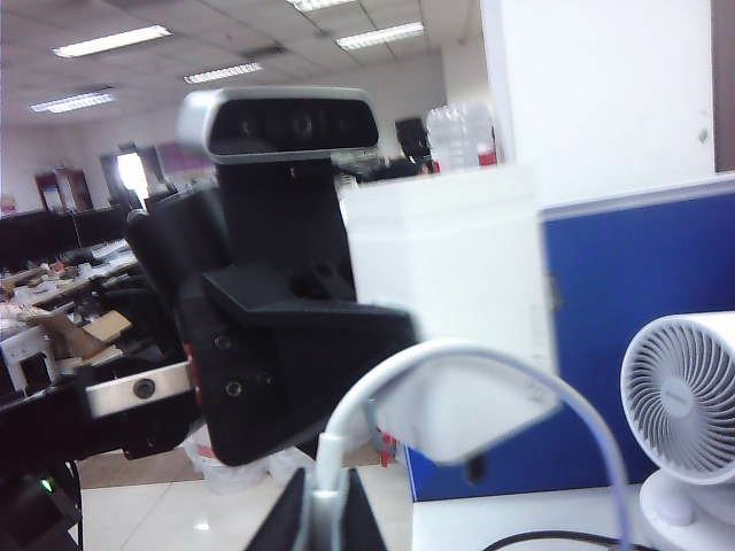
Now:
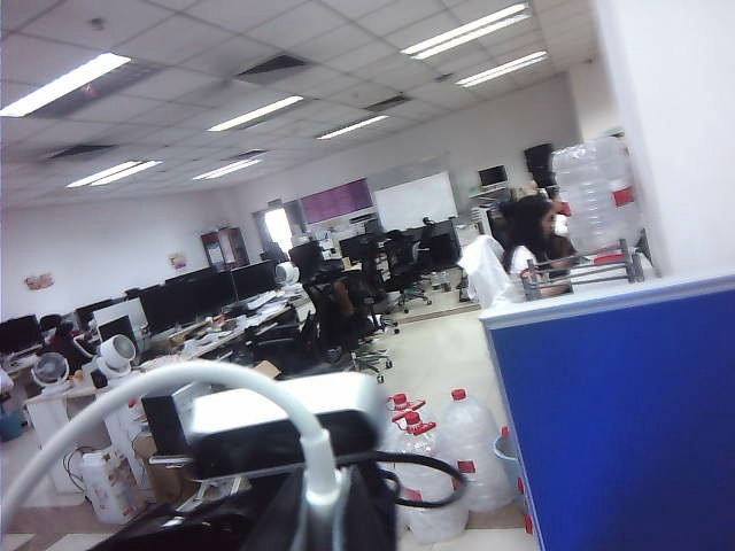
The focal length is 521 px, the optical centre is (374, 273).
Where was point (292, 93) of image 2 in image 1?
[156, 23]
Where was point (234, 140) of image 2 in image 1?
[85, 70]
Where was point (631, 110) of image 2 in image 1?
[500, 77]
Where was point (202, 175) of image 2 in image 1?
[42, 107]
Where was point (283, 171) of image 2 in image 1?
[140, 113]
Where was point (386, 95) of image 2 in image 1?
[262, 44]
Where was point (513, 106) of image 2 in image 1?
[389, 76]
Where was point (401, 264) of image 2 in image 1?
hidden
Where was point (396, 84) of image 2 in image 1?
[275, 33]
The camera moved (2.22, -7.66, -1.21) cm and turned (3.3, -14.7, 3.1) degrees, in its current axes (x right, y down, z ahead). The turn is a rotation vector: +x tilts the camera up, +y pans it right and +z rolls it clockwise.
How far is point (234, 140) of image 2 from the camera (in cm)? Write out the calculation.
Match in image 1: (85, 70)
Lens distortion: small
Corrected for the turn = (85, 70) rotated by (-3.3, 14.7, -3.1) degrees = (236, 133)
Parallax in y = 133 - 140 = -7 px, too small to triangulate
Estimated depth: about 506.8 cm
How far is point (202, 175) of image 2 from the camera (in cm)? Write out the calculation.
Match in image 1: (42, 107)
Lens distortion: small
Corrected for the turn = (42, 107) rotated by (-3.3, 14.7, -3.1) degrees = (204, 169)
Parallax in y = 169 - 175 = -6 px, too small to triangulate
Estimated depth: about 572.1 cm
